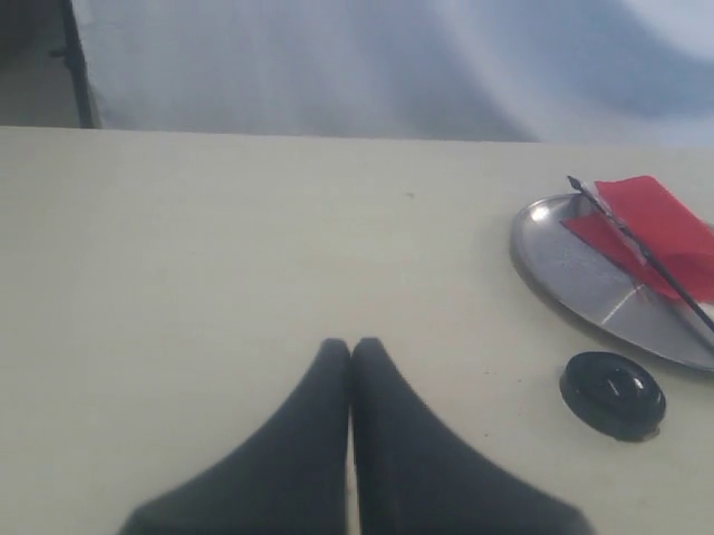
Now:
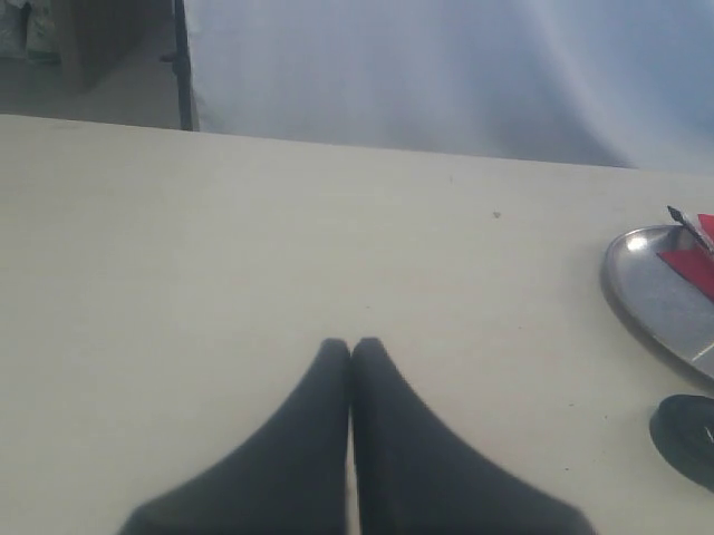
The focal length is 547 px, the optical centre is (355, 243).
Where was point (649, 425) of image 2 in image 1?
[559, 383]
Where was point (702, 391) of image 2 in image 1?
[605, 347]
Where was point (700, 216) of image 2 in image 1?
[596, 183]
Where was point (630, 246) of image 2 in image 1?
[535, 217]
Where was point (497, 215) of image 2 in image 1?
[410, 196]
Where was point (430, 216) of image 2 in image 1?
[346, 202]
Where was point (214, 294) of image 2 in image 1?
[123, 300]
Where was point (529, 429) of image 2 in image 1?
[450, 401]
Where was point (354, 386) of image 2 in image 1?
on the gripper
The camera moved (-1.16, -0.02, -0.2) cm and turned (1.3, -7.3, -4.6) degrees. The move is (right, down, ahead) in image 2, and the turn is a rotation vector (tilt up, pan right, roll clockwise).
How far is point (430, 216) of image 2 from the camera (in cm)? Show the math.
Match in image 1: (346, 202)
Lens distortion: small
With the camera's turn undone = (346, 202) rotated by (-1.3, 7.3, 4.6) degrees = (419, 216)
Disparity in x = 419 - 430 = -11 px
Pixels from centre = 419 - 355 = 64 px
Depth = (focal length · move right - pixels from centre · move ahead) / disparity = (547 · (-1.16) - 64 · (-0.2)) / (-11) = (-634.52 - (-12.8)) / (-11) = -621.72 / (-11) = 56.5 cm
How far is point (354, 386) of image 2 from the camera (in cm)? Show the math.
Match in image 1: it moves with the camera, so can't triangulate
Estimated depth ≈ 9.6 cm
